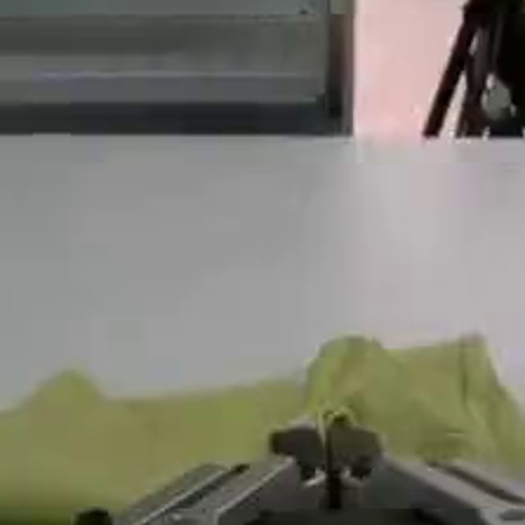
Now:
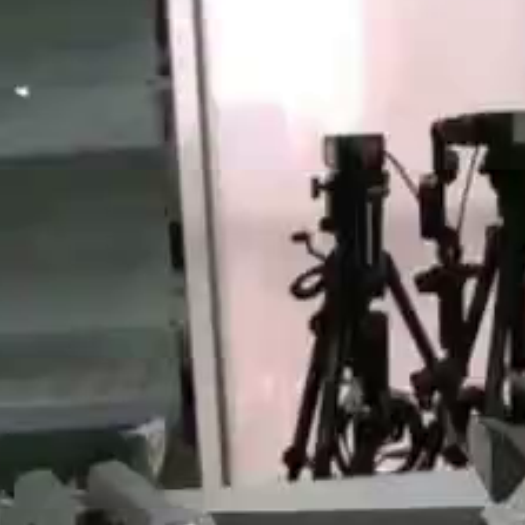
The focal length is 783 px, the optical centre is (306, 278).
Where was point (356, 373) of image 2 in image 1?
[501, 78]
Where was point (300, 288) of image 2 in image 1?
out of view
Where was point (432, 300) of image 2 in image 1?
out of view
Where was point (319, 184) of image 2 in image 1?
out of view
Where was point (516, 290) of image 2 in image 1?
out of view
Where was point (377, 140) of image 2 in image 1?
out of view
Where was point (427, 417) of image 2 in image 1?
out of view
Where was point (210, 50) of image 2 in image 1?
out of view
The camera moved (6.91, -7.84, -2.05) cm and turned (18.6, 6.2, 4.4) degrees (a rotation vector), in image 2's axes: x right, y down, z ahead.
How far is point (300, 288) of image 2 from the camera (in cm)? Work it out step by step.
In image 1: out of view, so can't triangulate
Estimated depth ≈ 135.8 cm
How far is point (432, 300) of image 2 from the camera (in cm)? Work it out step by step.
In image 1: out of view, so can't triangulate
Estimated depth ≈ 131.1 cm
